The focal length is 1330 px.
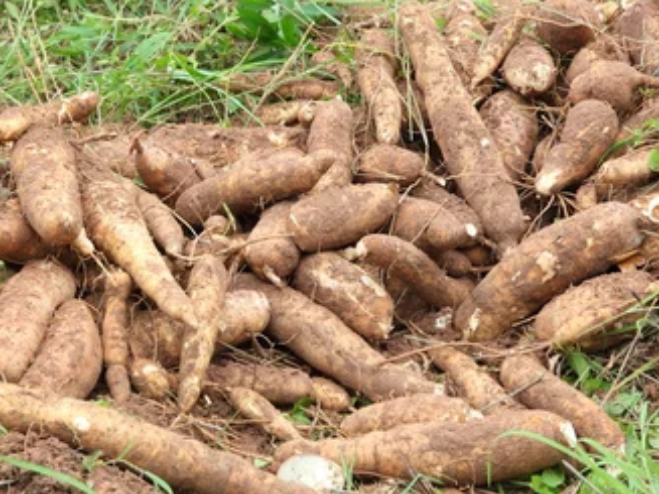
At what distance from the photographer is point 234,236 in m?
3.53

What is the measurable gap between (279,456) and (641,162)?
4.34 ft

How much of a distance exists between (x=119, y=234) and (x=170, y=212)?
225 millimetres

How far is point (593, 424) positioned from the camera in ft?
9.74

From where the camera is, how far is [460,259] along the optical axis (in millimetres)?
3550

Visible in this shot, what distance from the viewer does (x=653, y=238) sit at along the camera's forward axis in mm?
3428

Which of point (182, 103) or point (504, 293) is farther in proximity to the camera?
point (182, 103)

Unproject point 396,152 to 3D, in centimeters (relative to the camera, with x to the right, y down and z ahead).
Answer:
(19, -26, 374)

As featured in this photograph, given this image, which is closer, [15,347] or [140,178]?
[15,347]

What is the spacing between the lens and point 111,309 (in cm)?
332

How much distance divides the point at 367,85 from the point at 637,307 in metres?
1.18

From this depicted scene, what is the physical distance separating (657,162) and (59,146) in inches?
61.9

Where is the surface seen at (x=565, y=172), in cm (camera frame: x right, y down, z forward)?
(64, -20, 362)

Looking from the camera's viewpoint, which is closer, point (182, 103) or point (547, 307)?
point (547, 307)

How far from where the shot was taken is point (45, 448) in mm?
2746

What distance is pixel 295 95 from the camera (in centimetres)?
425

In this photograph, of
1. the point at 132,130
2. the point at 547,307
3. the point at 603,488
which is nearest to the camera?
the point at 603,488

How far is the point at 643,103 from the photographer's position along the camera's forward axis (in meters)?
3.80

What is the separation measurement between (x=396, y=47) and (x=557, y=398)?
1.50 m

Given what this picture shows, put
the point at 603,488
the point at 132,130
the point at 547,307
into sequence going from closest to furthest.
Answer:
1. the point at 603,488
2. the point at 547,307
3. the point at 132,130

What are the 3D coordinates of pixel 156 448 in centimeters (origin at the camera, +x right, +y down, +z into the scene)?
(-37, 43, 281)

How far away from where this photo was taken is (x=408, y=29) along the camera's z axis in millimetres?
4091

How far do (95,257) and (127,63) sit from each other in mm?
1186
